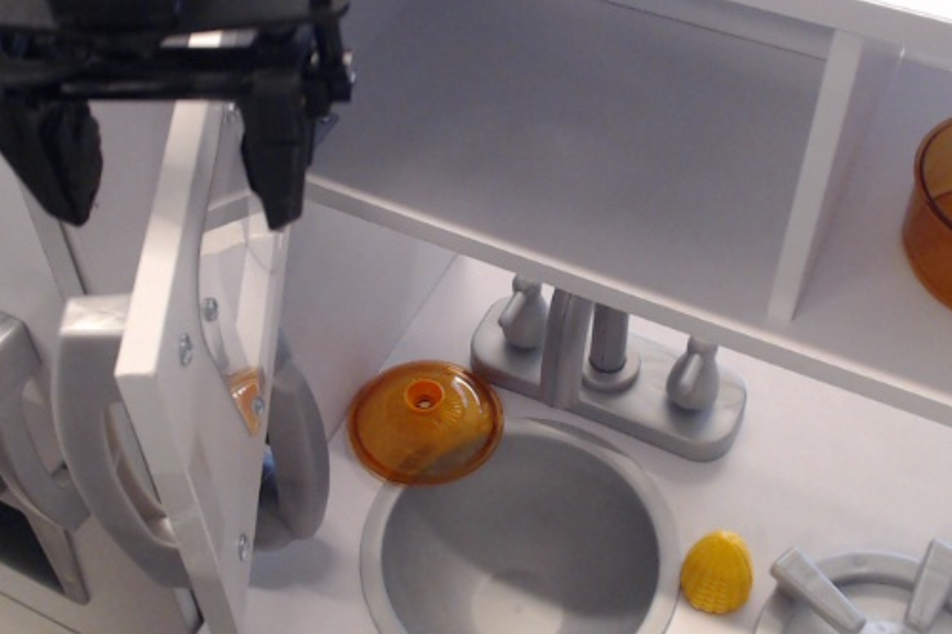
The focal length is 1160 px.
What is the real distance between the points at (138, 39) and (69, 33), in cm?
1.6
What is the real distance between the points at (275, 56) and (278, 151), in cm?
2.4
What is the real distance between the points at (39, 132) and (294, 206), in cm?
6.5
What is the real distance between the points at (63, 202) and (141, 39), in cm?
6.4
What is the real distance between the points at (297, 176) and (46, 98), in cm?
6.3
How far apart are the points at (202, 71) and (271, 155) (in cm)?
2.6
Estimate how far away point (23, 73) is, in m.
0.281
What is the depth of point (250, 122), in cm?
27.8
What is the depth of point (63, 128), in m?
0.298
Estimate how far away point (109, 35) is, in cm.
26.1
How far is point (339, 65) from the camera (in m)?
0.280
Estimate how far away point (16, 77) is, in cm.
27.9
